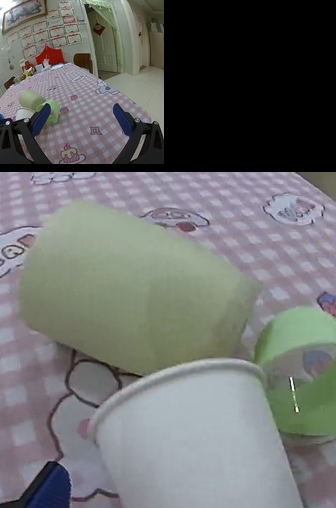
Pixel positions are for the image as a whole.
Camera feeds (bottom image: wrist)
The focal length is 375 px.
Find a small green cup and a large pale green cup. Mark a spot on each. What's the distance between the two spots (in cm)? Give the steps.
Small green cup: at (315, 373), depth ≈ 22.6 cm
Large pale green cup: at (130, 288), depth ≈ 15.6 cm
Gap across the image ≈ 10.6 cm
Depth gap = 22.6 − 15.6 = 7.0 cm
Straight-line distance = √(gap across the image² + depth gap²) = √(10.6² + 7.0²) = 12.7 cm
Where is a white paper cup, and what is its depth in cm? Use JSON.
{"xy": [209, 494], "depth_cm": 10.7}
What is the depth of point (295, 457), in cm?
18.6
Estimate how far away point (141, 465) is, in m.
0.11
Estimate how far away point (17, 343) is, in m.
0.20
